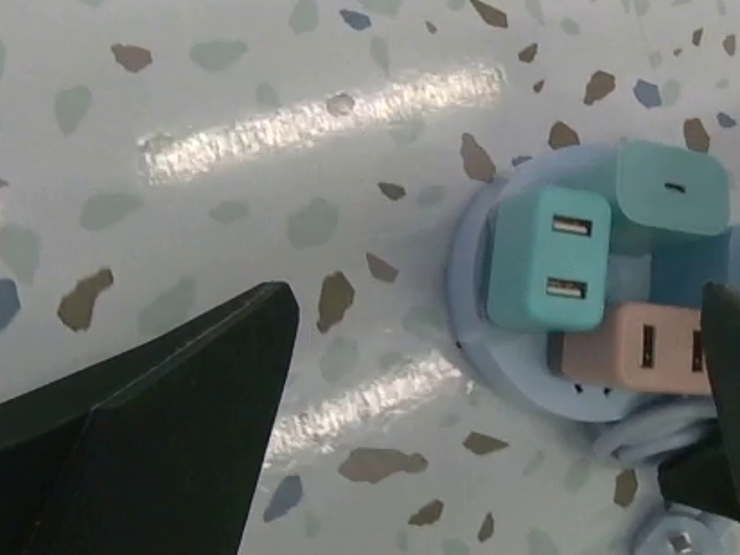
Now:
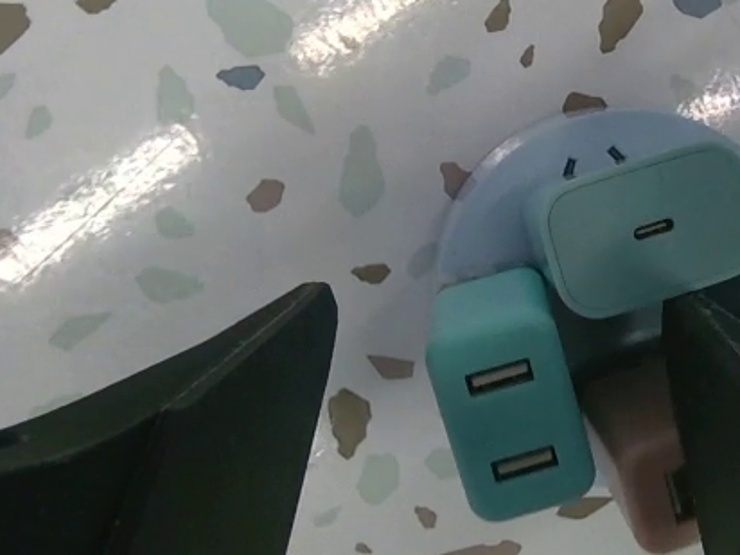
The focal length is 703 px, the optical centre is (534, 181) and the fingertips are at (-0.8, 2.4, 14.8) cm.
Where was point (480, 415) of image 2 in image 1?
[552, 244]
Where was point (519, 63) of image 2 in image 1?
[532, 88]
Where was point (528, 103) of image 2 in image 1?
[531, 116]
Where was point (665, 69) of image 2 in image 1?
[619, 131]
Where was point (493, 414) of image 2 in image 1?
[559, 246]
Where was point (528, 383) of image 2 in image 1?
[586, 238]
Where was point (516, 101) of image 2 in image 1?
[523, 112]
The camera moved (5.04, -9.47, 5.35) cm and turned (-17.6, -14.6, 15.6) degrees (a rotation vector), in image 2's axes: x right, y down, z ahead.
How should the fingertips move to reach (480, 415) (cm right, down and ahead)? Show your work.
Match in image 1: (552, 244)
Lens distortion: small
Without the rotation = (552, 244) rotated by (17.6, 14.6, -15.6) degrees = (725, -9)
Parallax in y = -9 - 415 = -424 px
Pixels from centre = -9 - 181 = -190 px
Depth = (focal length × move down - pixels from centre × move ahead) / parallax = (703 × (-9.47) - (-190) × 5.35) / (-424) = (-6657.41 - (-1016.5)) / (-424) = -5640.91 / (-424) = 13.3 cm
Right of the camera = (x - centre x) × depth / focal length = (480 - 534) × 13.3 / 703 = -1.0 cm
Down from the camera = (y - centre y) × depth / focal length = (415 - 181) × 13.3 / 703 = 4.4 cm
From the fingertips = (right, down, depth) - fingertips = (-1.0, 4.4, 13.3) - (-0.8, 2.4, 14.8) = (-0.2, 2.0, -1.5) cm
Would the fingertips close on that exact spot? maybe
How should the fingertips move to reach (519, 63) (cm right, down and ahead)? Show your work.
Match in image 1: (532, 88)
Lens distortion: small
Without the rotation = (532, 88) rotated by (17.6, 14.6, -15.6) degrees = (662, -175)
Parallax in y = -175 - 63 = -238 px
Pixels from centre = -175 - 181 = -356 px
Depth = (focal length × move down - pixels from centre × move ahead) / parallax = (703 × (-9.47) - (-356) × 5.35) / (-238) = (-6657.41 - (-1904.6)) / (-238) = -4752.81 / (-238) = 20.0 cm
Right of the camera = (x - centre x) × depth / focal length = (519 - 534) × 20.0 / 703 = -0.4 cm
Down from the camera = (y - centre y) × depth / focal length = (63 - 181) × 20.0 / 703 = -3.4 cm
From the fingertips = (right, down, depth) - fingertips = (-0.4, -3.4, 20.0) - (-0.8, 2.4, 14.8) = (0.4, -5.8, 5.2) cm
Would the fingertips close on that exact spot? no
